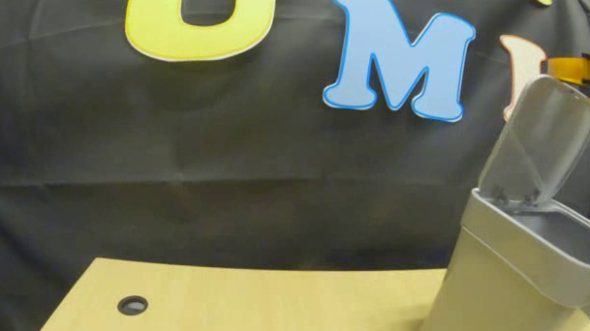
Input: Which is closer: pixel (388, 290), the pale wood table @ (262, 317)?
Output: The pale wood table @ (262, 317)
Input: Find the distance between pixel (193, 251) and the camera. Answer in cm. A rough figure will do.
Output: 65 centimetres
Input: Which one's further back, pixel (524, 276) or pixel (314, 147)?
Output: Pixel (314, 147)
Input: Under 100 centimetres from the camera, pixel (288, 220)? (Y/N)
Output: Y
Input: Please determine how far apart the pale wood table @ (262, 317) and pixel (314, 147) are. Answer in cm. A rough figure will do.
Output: 39 centimetres
